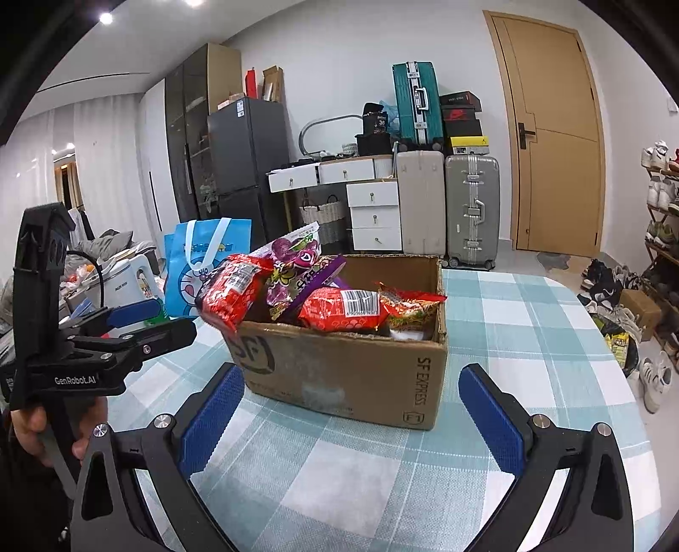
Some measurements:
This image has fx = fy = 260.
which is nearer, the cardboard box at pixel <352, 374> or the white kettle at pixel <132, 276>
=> the cardboard box
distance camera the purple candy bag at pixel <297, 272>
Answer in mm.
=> 248 mm
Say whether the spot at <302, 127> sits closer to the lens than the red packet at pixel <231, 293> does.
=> no
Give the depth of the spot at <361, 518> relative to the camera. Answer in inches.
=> 5.8 in
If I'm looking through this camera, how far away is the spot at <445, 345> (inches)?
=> 6.7 in
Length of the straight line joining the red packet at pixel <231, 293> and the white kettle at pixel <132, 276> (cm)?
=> 55.3 cm
